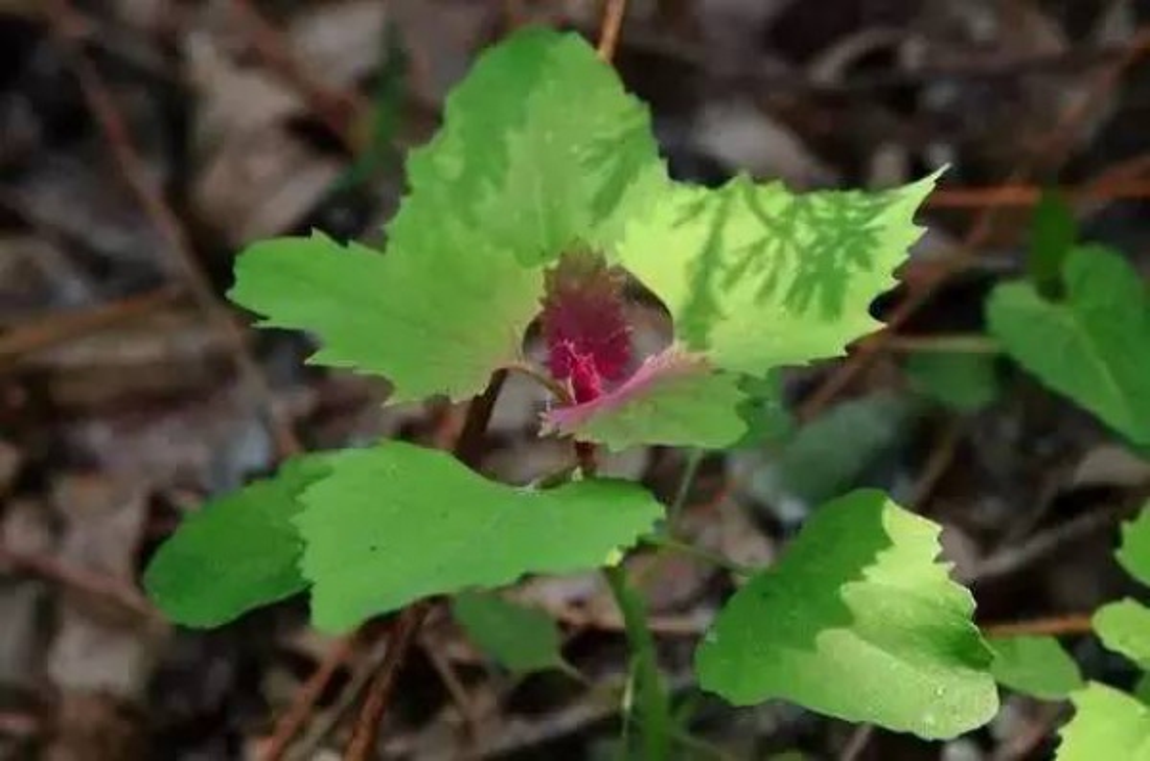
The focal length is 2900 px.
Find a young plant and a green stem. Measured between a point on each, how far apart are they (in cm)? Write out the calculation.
Young plant: at (566, 267), depth ≈ 39.8 cm
Green stem: at (698, 554), depth ≈ 40.7 cm
Offset across the image ≈ 4.4 cm
Depth offset = 40.7 − 39.8 = 0.9 cm
Total distance = √(offset across the image² + depth offset²) = √(4.4² + 0.9²) = 4.5 cm
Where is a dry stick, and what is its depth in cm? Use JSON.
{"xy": [1041, 625], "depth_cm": 48.2}
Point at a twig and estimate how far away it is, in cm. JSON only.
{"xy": [1041, 547], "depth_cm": 51.1}
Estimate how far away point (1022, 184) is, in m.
0.58
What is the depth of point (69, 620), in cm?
52.9
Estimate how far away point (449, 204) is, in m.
0.41
